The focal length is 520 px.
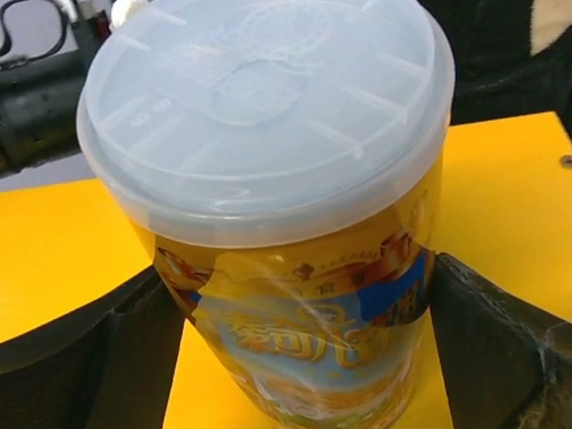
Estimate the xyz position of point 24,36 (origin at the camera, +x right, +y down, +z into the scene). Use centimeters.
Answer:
(-27.5, -18.8, 54.9)

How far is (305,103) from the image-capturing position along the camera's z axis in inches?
3.23

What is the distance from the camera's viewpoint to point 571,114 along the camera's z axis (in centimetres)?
39.5

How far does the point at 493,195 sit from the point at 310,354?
0.156 meters

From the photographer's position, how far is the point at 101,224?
0.263 m

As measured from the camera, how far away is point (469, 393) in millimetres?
109

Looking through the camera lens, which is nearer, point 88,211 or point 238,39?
point 238,39

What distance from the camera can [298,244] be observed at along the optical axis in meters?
0.081

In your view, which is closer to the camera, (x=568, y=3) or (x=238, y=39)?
(x=238, y=39)

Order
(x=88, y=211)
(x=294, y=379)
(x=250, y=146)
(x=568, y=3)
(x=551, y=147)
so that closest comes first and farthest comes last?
(x=250, y=146) < (x=294, y=379) < (x=551, y=147) < (x=88, y=211) < (x=568, y=3)

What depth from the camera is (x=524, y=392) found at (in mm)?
80

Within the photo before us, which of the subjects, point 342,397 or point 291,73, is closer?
point 291,73

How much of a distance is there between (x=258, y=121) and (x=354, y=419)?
0.107 m

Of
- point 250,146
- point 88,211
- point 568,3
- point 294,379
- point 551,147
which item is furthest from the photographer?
point 568,3

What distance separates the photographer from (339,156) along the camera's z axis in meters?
0.076

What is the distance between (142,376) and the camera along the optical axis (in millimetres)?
109

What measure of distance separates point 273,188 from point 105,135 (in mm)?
31

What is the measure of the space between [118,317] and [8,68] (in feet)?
0.806

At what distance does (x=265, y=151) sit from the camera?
0.078 m

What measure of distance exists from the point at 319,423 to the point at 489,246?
4.42 inches

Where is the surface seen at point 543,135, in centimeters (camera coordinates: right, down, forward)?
(12.7, -3.9, 24.8)

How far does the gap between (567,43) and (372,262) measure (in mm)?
334

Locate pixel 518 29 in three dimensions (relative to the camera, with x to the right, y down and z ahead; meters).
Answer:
(0.151, -0.120, 0.325)
